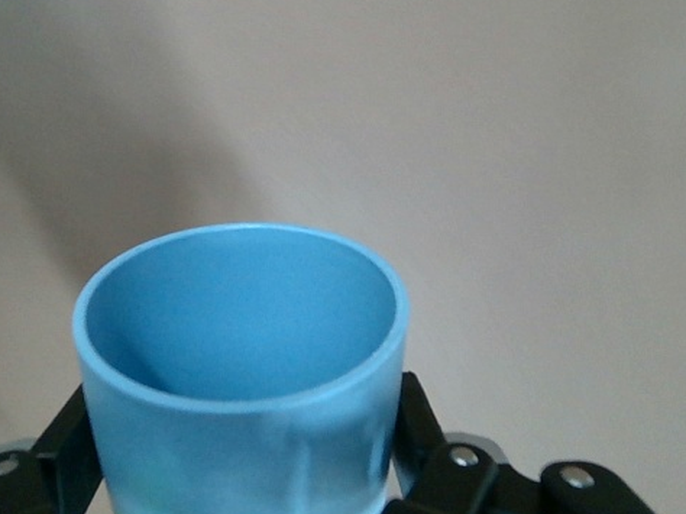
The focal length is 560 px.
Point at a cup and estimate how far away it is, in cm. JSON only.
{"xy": [242, 345], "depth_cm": 17.1}
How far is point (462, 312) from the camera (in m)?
0.30
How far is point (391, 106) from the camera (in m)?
0.28
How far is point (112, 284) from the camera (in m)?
0.14
